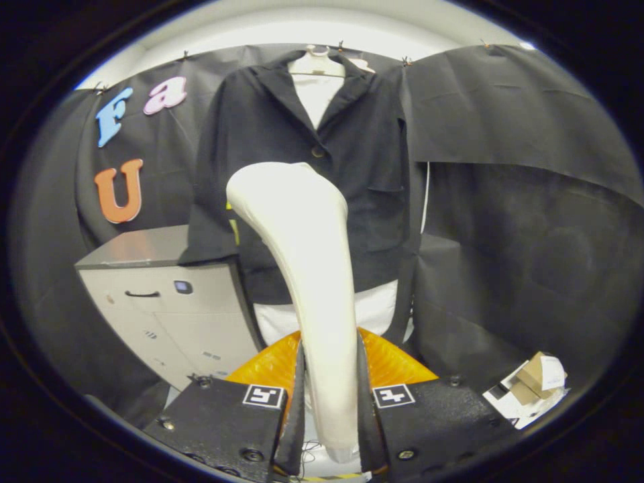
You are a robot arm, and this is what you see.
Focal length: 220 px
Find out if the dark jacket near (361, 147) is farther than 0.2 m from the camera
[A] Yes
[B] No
[A]
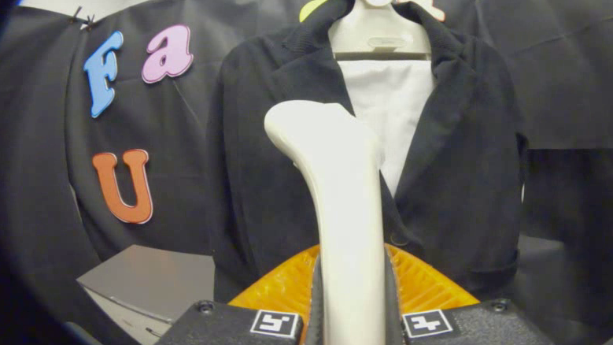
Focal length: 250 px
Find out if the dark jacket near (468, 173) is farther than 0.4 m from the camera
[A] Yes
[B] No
[B]
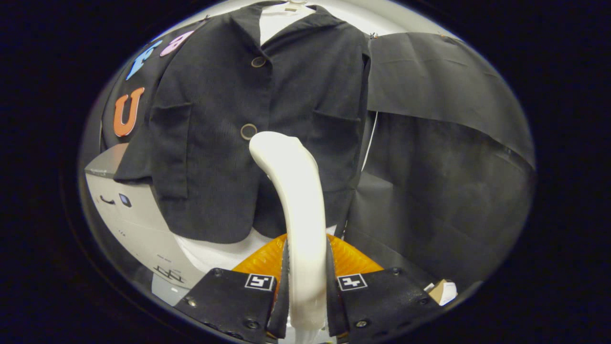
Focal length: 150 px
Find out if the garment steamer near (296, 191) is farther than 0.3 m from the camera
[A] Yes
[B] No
[B]
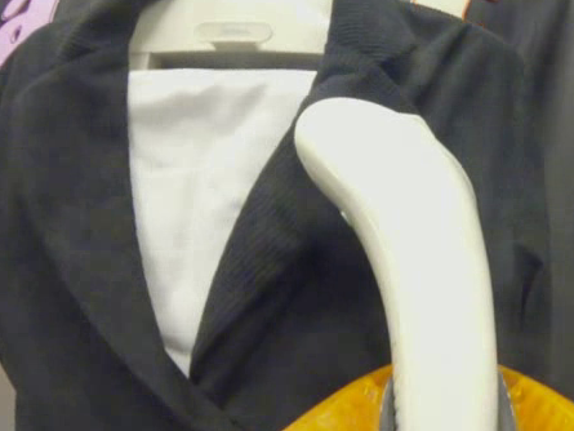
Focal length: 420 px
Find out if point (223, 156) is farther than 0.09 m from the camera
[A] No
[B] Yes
[B]
